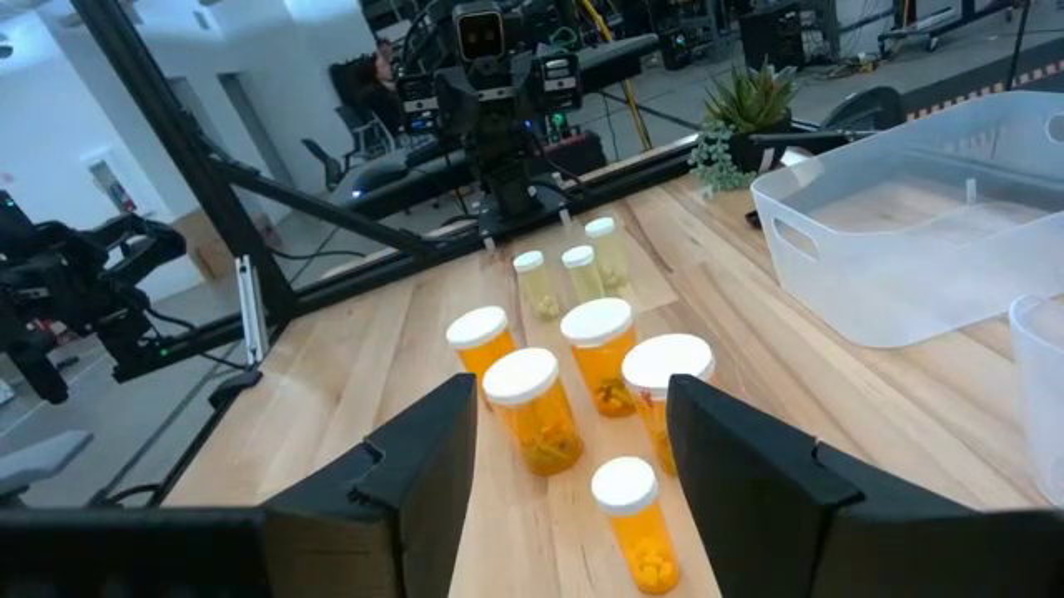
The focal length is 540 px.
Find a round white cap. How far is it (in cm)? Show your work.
Location: (477, 326)
Endpoints: (448, 342), (504, 313)
Apparent size = √((504 - 448)² + (342 - 313)²) = 63 px
True size ≈ 4.5 cm
Depth = focal length × true size / apparent size = 540 × 4.5 / 63 = 38.6 cm
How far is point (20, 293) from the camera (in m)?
0.552
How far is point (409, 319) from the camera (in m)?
0.612
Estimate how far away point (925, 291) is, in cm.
29.4
